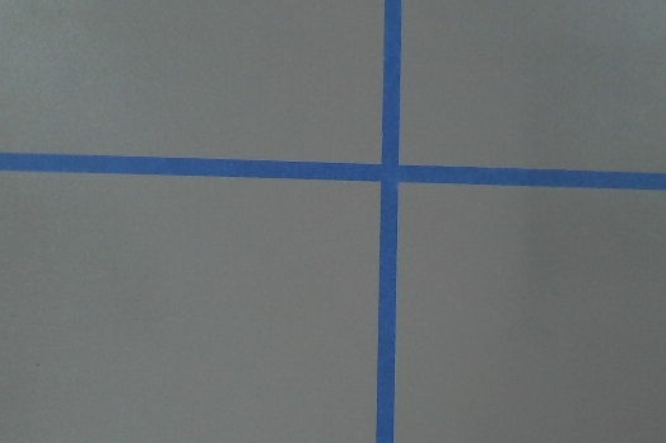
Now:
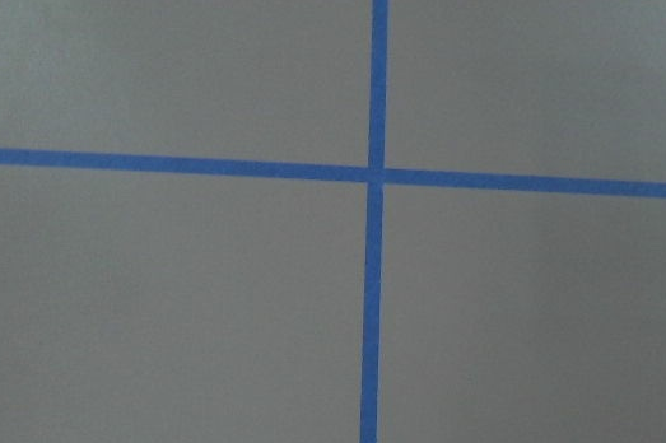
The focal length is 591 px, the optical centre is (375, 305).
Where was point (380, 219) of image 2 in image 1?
[394, 219]
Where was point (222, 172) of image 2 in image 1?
[228, 173]
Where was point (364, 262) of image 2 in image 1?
[379, 265]
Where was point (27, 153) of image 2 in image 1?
[22, 156]
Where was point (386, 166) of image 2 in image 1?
[401, 163]
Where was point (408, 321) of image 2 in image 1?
[425, 325]
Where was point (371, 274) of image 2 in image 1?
[386, 277]
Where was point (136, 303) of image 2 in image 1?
[144, 313]
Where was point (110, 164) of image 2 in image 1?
[110, 167]
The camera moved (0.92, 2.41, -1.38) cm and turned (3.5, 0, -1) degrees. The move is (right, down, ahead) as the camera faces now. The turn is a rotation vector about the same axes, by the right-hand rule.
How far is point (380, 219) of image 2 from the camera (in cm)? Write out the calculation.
Match in image 1: (394, 219)
Lens distortion: small
Without the rotation = (394, 219) rotated by (-3.5, 0, 1) degrees = (395, 256)
Disparity in y = 256 - 219 = 37 px
Pixels from centre = 256 - 305 = -49 px
Depth = (focal length * move down - pixels from centre * move ahead) / disparity = (591 * 2.41 - (-49) * (-1.38)) / 37 = (1424.31 - 67.62) / 37 = 1356.69 / 37 = 36.7 cm
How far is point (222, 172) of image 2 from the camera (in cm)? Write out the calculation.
Match in image 1: (228, 173)
Lens distortion: small
Without the rotation = (228, 173) rotated by (-3.5, 0, 1) degrees = (232, 208)
Disparity in y = 208 - 172 = 36 px
Pixels from centre = 208 - 305 = -97 px
Depth = (focal length * move down - pixels from centre * move ahead) / disparity = (591 * 2.41 - (-97) * (-1.38)) / 36 = (1424.31 - 133.86) / 36 = 1290.45 / 36 = 35.8 cm
